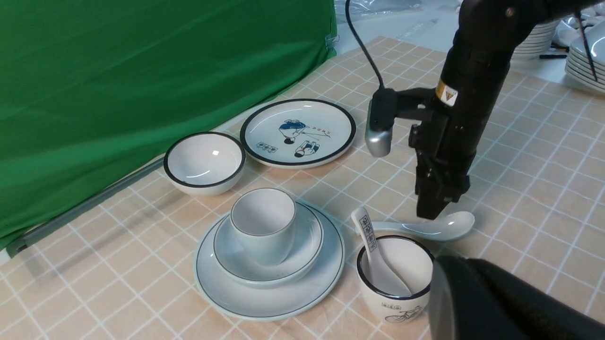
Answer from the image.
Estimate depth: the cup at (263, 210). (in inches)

19.4 in

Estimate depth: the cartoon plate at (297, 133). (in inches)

28.1 in

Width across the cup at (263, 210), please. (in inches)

2.6 in

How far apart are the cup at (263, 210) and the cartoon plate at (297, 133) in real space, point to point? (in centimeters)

24.9 cm

